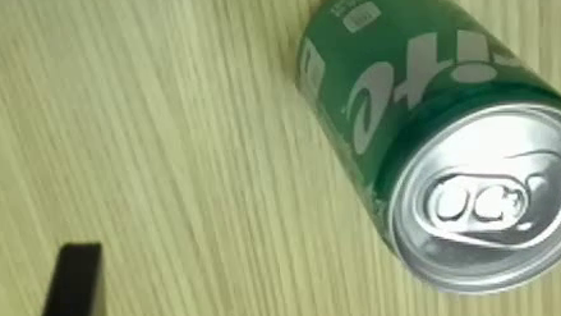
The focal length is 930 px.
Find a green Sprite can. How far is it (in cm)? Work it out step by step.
Pixel: (464, 146)
Endpoints: (367, 207), (516, 58)
Apparent span = √((516 - 367)² + (207 - 58)²) = 211 px
Actual span ≈ 5.3 cm
Depth = focal length × actual span / apparent span = 930 × 5.3 / 211 = 23.4 cm
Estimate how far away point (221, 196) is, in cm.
33.9
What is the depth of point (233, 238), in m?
0.348
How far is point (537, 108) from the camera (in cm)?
21.9
